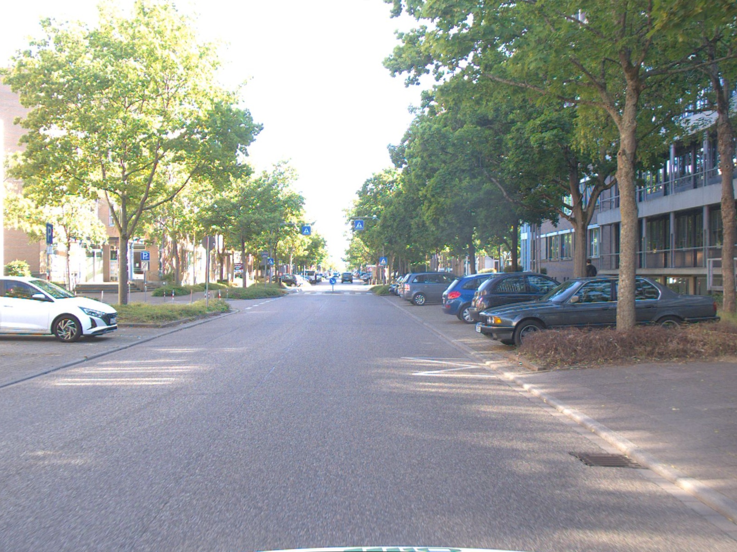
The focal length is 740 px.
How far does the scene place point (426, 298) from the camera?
3771 cm

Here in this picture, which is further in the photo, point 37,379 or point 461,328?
point 461,328

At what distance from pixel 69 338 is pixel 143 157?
23.7 feet

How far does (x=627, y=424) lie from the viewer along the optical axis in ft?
25.3

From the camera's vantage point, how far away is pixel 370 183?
7966 cm

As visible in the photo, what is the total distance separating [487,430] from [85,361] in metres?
9.23

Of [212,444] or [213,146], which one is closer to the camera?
[212,444]

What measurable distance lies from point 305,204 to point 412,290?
131ft

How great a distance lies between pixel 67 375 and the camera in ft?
39.4

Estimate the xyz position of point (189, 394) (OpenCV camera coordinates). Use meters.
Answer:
(-2.32, 1.46, 9.60)

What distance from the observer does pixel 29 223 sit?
139 ft

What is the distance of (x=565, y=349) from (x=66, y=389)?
7855 mm

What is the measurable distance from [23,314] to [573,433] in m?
14.0

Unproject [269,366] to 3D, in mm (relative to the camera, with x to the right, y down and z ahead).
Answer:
(-1648, 1443, 12382)

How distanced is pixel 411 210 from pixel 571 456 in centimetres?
4668

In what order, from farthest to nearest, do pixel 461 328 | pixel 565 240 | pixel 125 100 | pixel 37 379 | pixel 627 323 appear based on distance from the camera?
pixel 565 240 → pixel 125 100 → pixel 461 328 → pixel 627 323 → pixel 37 379

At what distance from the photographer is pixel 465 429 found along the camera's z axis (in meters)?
7.50

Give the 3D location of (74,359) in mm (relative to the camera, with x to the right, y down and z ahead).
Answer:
(-5650, 1530, 14277)

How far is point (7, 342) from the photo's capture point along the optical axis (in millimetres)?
17543

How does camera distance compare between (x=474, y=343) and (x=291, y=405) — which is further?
(x=474, y=343)

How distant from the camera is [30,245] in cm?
4994

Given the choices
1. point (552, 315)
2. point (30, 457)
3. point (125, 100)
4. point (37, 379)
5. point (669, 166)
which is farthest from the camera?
point (669, 166)

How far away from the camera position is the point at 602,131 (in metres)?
22.2
